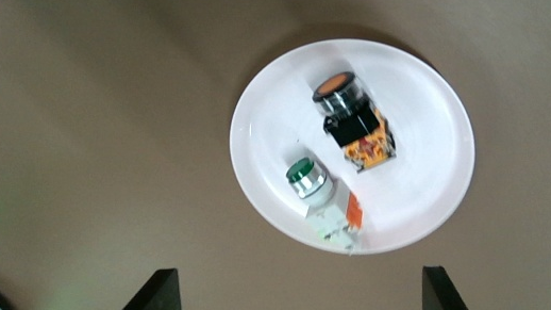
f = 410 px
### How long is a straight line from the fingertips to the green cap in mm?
152

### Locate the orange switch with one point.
x=350, y=121

